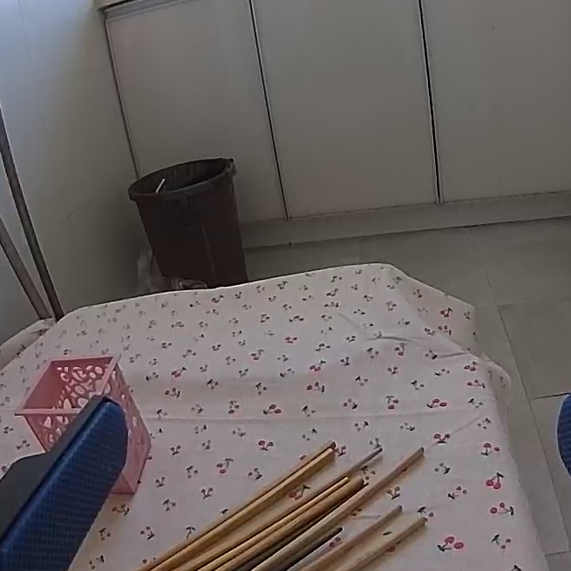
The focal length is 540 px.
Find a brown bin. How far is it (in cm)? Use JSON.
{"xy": [189, 220], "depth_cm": 114.7}
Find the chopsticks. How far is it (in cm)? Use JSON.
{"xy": [259, 556], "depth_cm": 33.5}
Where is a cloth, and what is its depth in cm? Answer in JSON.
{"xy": [320, 338], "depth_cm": 57.9}
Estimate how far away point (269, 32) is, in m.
1.23
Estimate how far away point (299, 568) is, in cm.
32.5
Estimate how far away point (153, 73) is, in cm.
128.3
